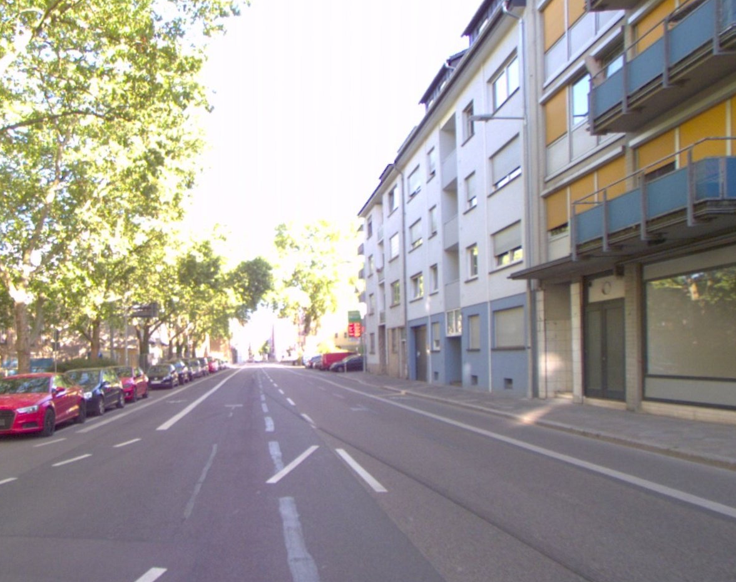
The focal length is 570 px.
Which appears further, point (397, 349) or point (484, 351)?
point (397, 349)

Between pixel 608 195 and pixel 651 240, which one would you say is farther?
pixel 608 195

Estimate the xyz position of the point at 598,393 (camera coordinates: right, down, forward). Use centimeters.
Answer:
(558, 272, 1583)

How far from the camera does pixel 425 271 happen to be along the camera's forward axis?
30420 millimetres

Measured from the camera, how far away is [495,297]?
861 inches

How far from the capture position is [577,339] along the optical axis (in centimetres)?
1675

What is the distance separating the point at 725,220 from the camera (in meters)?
10.7

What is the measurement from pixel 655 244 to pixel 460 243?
13.6 m

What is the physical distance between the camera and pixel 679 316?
14598 millimetres

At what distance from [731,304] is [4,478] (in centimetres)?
1539

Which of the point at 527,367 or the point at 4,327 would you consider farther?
the point at 4,327

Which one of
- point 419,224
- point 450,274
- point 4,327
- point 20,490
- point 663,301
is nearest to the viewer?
point 20,490

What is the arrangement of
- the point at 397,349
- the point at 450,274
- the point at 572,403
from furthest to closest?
1. the point at 397,349
2. the point at 450,274
3. the point at 572,403

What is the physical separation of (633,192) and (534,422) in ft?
18.6

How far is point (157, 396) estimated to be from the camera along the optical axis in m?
24.2

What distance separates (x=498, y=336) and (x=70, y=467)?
1673cm

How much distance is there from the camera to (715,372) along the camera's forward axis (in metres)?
14.6

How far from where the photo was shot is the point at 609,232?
43.0 ft

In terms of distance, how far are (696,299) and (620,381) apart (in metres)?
2.36

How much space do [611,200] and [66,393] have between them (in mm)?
14041

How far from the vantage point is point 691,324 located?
14.6 meters

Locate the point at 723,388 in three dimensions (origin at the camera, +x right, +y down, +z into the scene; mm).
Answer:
(6427, 1955, 12249)

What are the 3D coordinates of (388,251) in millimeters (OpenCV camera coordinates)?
(832, -2361, 38748)
